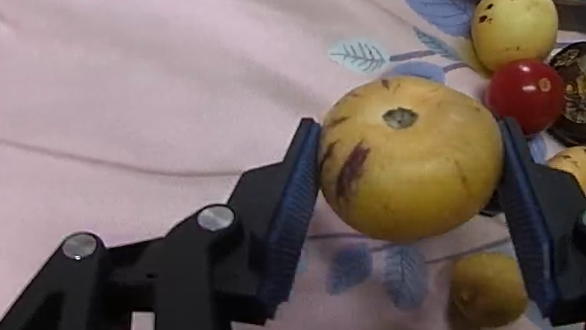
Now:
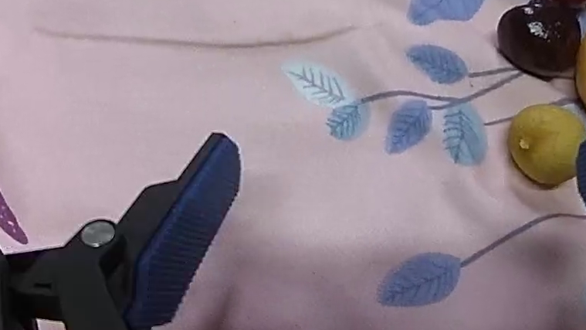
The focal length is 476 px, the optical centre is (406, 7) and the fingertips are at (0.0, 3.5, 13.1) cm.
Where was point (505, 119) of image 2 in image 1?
[447, 257]
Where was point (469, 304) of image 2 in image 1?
out of view
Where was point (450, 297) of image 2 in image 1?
out of view
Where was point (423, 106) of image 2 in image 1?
[364, 248]
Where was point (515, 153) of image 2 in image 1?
[456, 301]
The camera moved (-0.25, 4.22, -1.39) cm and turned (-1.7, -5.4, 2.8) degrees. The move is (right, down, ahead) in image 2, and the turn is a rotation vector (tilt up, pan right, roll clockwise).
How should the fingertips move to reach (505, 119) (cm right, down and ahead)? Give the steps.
Match in image 1: (447, 257)
Lens distortion: too large to triangulate
Estimated depth ≈ 16.1 cm
Right of the camera ≈ 3.5 cm
Down from the camera ≈ 3.9 cm
Offset = (right, down, depth) - fingertips = (3.5, 3.9, 16.1) - (0.0, 3.5, 13.1) = (3.5, 0.4, 3.0) cm
Between the fingers? no
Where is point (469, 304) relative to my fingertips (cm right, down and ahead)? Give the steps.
Match in image 1: out of view, so can't triangulate
Estimated depth ≈ 11.6 cm
Right of the camera ≈ 1.8 cm
Down from the camera ≈ 8.5 cm
Offset = (right, down, depth) - fingertips = (1.8, 8.5, 11.6) - (0.0, 3.5, 13.1) = (1.8, 5.0, -1.5) cm
Between the fingers? no
